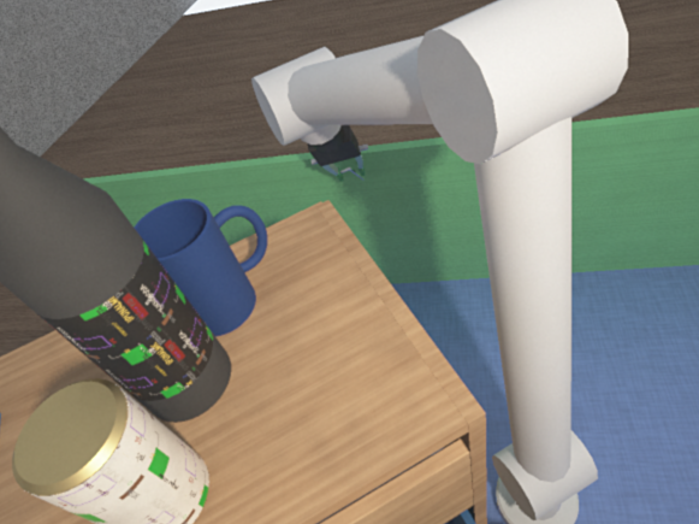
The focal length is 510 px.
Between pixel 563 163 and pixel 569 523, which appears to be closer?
pixel 563 163

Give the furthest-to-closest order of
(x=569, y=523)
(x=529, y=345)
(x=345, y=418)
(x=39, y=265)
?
(x=569, y=523), (x=529, y=345), (x=345, y=418), (x=39, y=265)

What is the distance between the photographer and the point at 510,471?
28.07 inches

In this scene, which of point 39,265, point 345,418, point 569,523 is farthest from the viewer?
point 569,523

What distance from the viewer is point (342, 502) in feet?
1.16

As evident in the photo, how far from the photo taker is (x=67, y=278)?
0.28 m

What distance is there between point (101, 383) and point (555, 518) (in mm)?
789

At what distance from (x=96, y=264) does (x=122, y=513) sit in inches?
5.78

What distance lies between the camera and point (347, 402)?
0.39m

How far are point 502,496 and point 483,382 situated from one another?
0.23 m

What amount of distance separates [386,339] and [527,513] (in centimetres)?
49.3

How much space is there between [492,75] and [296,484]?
305mm

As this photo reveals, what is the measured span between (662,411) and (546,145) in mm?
791

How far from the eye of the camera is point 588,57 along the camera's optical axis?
12.87 inches

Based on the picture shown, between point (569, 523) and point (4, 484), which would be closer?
point (4, 484)

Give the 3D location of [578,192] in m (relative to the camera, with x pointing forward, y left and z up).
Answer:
(0.974, -0.443, 0.135)

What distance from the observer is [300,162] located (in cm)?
97.2

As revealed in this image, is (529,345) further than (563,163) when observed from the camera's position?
Yes

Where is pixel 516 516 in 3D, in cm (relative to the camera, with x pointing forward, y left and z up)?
(83.9, -27.5, -41.7)

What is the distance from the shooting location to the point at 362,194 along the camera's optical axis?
1.02 meters

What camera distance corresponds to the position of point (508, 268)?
0.46 m

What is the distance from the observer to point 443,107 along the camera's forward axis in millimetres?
380

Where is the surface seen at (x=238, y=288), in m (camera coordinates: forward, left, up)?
(0.444, 0.096, -0.023)
